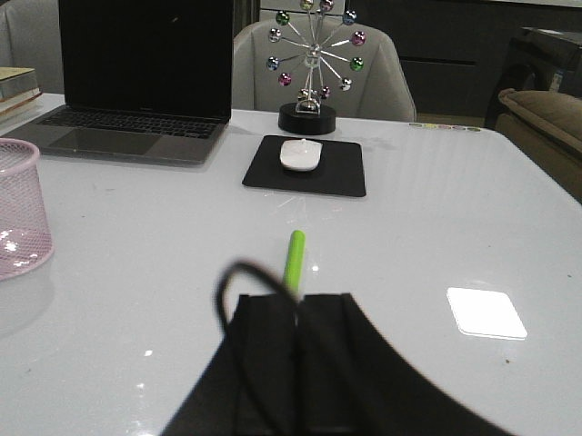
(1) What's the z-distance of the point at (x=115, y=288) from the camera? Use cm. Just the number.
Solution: 39
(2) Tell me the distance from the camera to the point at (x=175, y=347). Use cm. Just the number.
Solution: 33
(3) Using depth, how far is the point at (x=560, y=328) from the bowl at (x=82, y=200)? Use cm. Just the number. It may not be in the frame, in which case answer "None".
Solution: None
